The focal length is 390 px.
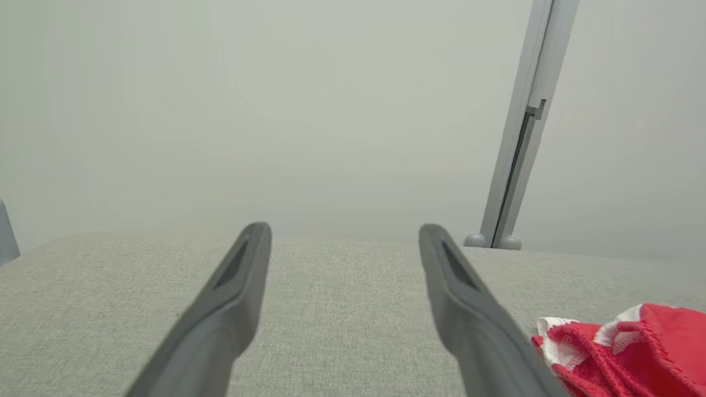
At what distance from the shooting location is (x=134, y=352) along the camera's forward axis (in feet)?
0.902

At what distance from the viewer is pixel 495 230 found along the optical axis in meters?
0.786

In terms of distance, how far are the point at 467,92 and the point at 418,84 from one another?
8.4cm

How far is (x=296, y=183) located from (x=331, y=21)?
0.945ft

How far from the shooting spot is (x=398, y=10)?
24.44 inches

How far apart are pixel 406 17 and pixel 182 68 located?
38.1 centimetres

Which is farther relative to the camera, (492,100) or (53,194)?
(53,194)

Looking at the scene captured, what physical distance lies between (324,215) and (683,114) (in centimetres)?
66.1

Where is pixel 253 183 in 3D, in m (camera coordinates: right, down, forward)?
(-0.190, -0.028, 0.747)

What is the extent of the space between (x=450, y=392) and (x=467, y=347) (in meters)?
0.209

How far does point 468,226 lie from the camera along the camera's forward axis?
764 millimetres

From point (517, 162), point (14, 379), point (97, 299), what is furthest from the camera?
point (517, 162)

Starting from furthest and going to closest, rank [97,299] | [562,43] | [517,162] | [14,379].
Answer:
[517,162]
[562,43]
[97,299]
[14,379]

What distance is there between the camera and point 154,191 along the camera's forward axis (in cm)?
76.3

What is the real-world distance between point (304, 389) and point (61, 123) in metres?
0.736

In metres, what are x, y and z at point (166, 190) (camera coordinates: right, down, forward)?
(-0.361, -0.016, 0.760)

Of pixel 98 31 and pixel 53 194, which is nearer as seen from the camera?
pixel 98 31

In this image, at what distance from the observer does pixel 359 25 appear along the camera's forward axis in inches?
24.86

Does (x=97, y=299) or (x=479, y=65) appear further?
(x=479, y=65)

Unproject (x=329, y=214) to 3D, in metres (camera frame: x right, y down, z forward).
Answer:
(-0.047, 0.032, 0.766)

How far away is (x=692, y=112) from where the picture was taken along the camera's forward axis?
2.168ft

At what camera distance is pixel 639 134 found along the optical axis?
0.680m

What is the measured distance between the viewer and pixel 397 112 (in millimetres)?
682
